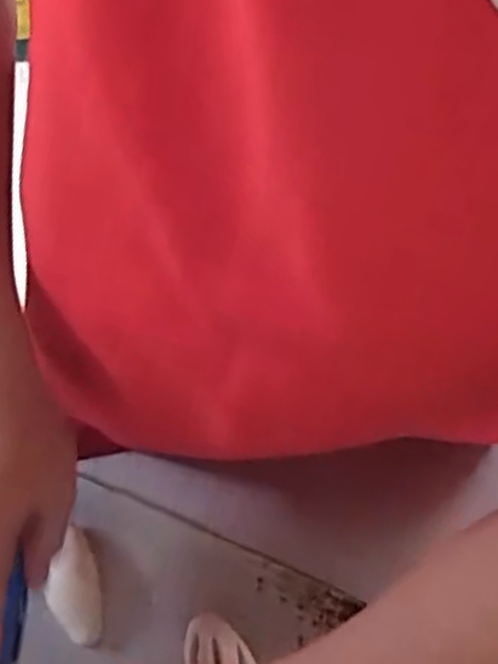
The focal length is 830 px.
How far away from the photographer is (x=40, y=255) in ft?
1.296

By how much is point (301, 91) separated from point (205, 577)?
426mm

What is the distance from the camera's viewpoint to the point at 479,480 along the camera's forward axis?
23.59 inches

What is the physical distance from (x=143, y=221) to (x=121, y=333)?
0.299 ft

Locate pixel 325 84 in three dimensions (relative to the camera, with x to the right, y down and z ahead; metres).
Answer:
(0.017, -0.057, 0.191)

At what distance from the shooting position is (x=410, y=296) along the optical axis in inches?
10.79

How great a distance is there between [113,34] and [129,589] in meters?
0.405

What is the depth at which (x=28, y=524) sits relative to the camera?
0.420m

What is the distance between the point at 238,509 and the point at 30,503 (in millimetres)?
251

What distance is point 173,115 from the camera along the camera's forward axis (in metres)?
0.260

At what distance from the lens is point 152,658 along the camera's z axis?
538mm

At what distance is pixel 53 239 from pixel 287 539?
1.111 feet

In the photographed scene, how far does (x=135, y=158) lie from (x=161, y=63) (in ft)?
0.154

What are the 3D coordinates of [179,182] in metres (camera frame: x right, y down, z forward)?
(-0.024, -0.051, 0.279)

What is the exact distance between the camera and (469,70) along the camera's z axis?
186 millimetres

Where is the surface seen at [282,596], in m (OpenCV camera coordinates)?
(0.022, 0.176, 0.554)

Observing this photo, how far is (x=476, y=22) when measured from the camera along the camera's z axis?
6.93 inches

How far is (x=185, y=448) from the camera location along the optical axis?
1.529 feet
